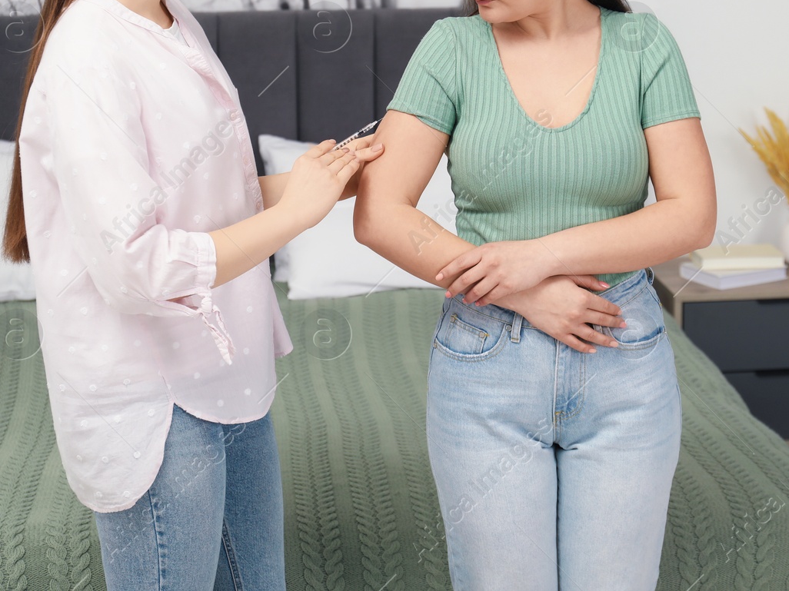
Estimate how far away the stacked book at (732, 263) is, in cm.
322.5
